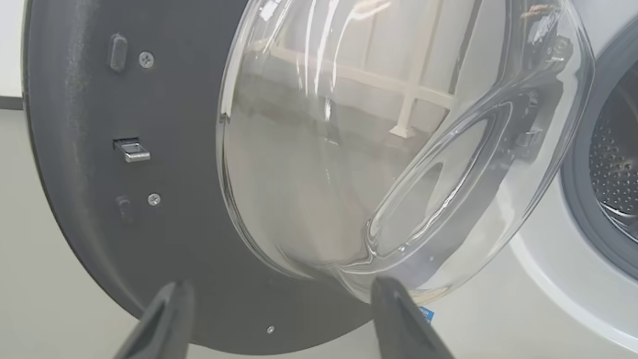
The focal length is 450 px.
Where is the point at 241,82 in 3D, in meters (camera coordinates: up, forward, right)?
(0.050, 0.236, -0.040)

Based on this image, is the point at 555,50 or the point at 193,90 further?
the point at 555,50

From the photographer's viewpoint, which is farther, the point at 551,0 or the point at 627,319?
the point at 627,319

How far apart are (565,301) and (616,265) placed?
0.231ft

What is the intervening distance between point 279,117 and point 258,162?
28 millimetres

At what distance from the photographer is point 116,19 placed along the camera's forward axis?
18.5cm

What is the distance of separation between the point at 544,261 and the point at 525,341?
124mm

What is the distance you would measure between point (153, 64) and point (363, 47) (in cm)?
11.4

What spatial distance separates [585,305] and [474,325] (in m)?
0.15

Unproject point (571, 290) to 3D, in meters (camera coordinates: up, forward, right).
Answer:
(-0.134, 0.534, 0.301)

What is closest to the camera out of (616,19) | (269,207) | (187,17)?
(187,17)

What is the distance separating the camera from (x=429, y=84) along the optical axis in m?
0.28

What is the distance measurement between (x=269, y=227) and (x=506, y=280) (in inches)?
16.48

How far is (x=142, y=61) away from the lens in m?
0.20

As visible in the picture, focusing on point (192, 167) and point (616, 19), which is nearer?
point (192, 167)

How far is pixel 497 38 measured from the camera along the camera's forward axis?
0.997 ft

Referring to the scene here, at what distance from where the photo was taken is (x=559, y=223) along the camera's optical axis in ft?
1.74

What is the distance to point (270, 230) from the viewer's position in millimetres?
276

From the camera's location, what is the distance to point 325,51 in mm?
244

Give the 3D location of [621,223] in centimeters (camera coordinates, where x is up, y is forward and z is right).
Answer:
(-4.9, 49.8, 33.2)

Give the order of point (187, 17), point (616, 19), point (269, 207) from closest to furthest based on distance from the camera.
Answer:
point (187, 17), point (269, 207), point (616, 19)

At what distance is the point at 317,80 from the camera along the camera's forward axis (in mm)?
247

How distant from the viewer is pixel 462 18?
0.28 m
